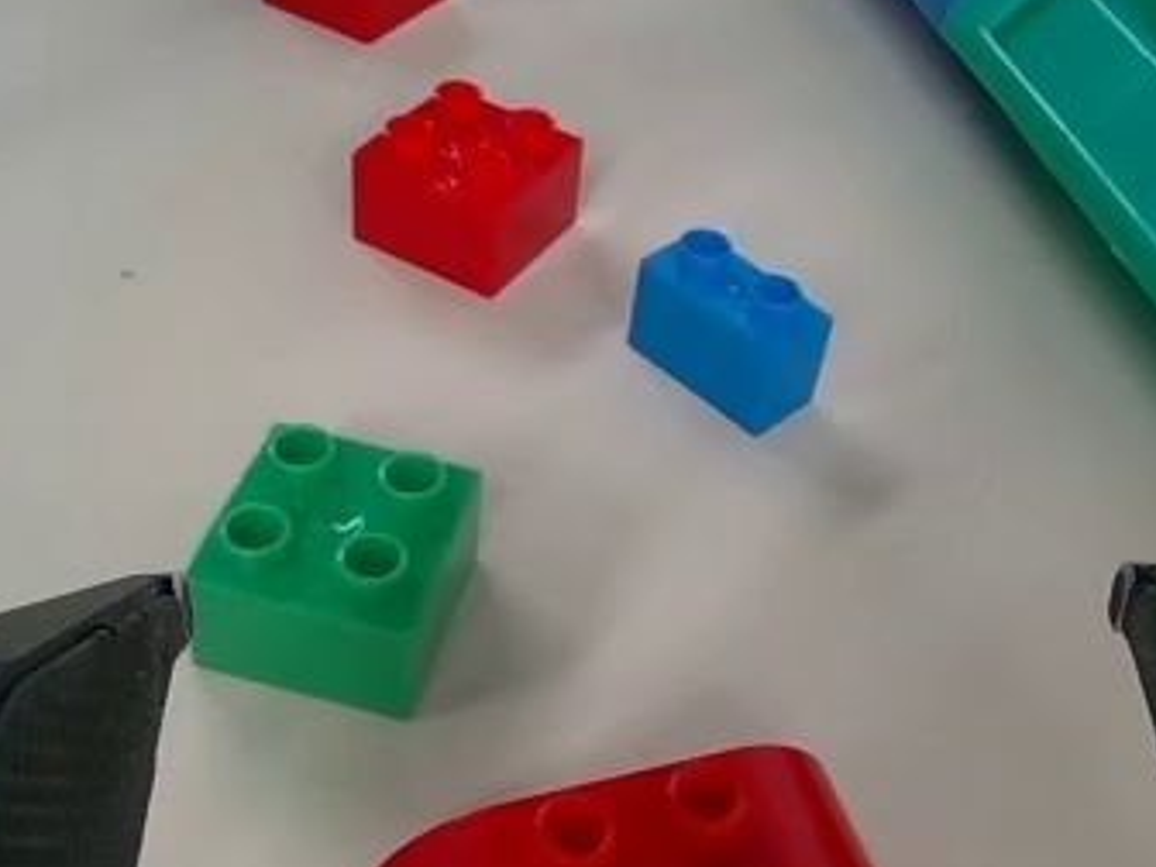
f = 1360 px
Along its longest axis, how long is the small blue block at pixel <727, 325>? Give it in m.
=> 0.035
I'd like to know the width of the small blue block at pixel <727, 325>. Give it in m.
=> 0.024
Estimate the camera's range to the green block at pixel <335, 559>. Give it in m.
=> 0.174
Give me the range from the camera to the small blue block at pixel <727, 325>. Give it in m.
=> 0.223
